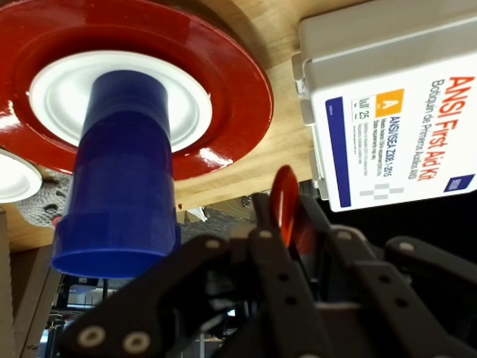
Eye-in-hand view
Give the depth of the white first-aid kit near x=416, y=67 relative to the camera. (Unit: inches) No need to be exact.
Roughly 8 in
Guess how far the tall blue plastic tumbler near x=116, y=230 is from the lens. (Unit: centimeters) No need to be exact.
Roughly 22 cm
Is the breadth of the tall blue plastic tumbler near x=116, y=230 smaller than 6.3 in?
Yes
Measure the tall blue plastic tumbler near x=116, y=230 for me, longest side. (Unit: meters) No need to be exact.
Roughly 0.16 m
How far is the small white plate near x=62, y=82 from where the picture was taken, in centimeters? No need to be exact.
Roughly 28 cm
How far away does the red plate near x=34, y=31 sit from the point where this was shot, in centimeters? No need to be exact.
Roughly 23 cm
